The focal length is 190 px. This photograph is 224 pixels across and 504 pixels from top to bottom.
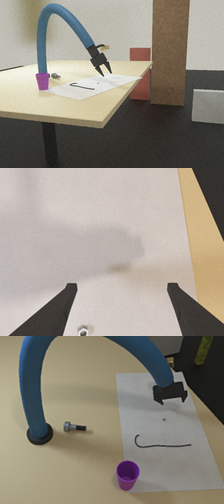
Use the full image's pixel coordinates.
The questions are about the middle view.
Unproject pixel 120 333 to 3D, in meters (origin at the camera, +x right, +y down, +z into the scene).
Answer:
(0.009, 0.086, 0.198)

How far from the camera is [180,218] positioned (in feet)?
0.707

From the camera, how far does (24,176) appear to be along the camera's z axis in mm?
166

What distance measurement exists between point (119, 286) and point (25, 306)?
0.089 m

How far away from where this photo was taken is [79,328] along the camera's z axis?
0.184 meters

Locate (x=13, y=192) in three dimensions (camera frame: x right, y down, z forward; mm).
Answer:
(-82, -50, 164)

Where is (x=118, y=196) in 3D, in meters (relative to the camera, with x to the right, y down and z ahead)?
(0.006, -0.056, 0.192)

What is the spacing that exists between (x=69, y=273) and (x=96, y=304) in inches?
1.63

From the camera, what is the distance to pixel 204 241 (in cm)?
23.0

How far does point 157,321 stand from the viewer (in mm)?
211

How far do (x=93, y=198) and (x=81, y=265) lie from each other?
0.065 metres

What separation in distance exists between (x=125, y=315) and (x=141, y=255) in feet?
0.214

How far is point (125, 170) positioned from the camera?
193mm

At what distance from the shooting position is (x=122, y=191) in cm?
19.3

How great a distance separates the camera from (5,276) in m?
0.164

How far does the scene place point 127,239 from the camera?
0.197 meters
